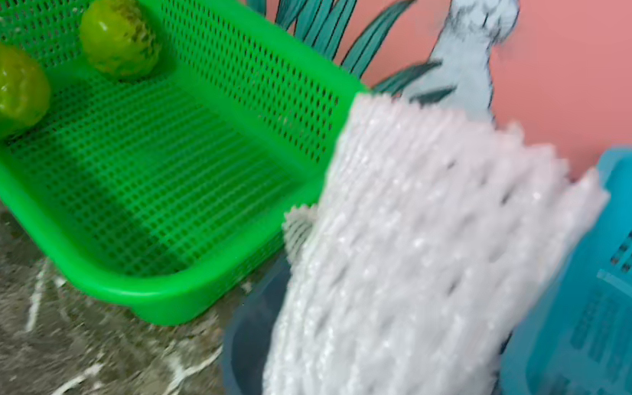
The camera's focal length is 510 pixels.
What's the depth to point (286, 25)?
Around 63.2cm.

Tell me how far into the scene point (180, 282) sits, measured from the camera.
Around 29.6cm.

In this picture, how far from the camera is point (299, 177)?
Around 48.7cm.

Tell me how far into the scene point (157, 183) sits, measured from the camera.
Around 46.3cm.

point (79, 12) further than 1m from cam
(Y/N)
N.

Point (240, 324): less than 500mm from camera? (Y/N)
Y.

